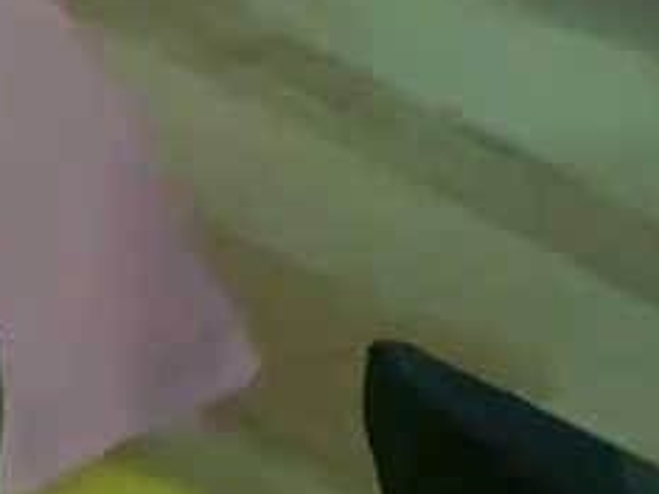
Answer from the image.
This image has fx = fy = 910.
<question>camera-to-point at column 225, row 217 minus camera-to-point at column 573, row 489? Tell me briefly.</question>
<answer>It's 5.0 centimetres deeper.</answer>
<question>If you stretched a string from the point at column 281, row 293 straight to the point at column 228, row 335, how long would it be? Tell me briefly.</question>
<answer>That's roughly 0.9 centimetres.</answer>
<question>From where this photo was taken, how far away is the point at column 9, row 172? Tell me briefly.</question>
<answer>About 12.1 centimetres.</answer>
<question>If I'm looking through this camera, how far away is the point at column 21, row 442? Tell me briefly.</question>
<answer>13.2 centimetres, roughly.</answer>
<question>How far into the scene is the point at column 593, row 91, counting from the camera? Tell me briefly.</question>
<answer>The depth is 12.3 centimetres.</answer>
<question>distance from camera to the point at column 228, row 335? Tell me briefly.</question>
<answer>Its depth is about 12.8 centimetres.</answer>
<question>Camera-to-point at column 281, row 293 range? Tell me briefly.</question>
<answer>The point at column 281, row 293 sits about 12.9 centimetres away.</answer>
